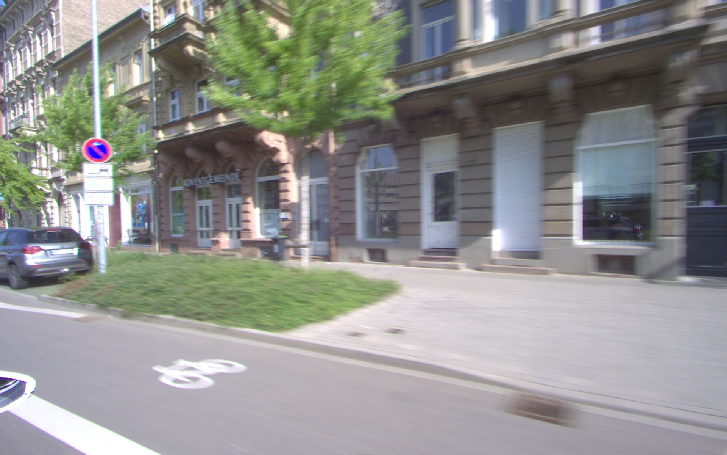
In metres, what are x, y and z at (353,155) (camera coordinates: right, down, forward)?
(-0.36, -2.61, 12.83)

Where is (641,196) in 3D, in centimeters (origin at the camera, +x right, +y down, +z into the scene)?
(652, -85, 874)

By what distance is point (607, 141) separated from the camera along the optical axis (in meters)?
9.15

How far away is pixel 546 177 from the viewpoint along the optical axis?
955 cm

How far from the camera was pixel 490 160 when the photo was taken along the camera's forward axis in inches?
406

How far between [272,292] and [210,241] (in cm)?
1319

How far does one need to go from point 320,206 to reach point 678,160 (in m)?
10.5

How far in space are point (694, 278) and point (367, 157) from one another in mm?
9371

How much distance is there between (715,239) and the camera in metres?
8.41

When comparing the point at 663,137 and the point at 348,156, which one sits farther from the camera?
the point at 348,156

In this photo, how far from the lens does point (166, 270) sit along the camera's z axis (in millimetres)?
7529

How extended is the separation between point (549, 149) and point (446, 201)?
11.5 metres

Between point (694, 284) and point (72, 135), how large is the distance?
19.1 metres

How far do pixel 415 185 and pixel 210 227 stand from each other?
36.1ft

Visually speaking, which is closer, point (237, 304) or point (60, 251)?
point (237, 304)

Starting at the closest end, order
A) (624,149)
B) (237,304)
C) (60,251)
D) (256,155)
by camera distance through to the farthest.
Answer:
1. (237,304)
2. (624,149)
3. (60,251)
4. (256,155)

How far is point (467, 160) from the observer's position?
34.9ft

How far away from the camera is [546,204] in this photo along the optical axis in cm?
956

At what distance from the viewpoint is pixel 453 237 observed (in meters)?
11.4

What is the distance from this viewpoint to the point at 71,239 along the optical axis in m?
10.6

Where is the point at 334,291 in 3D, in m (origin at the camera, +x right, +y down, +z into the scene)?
(-0.56, 1.03, 6.95)

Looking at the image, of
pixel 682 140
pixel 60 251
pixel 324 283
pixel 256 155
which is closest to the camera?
pixel 324 283

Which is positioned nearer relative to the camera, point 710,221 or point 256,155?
point 710,221
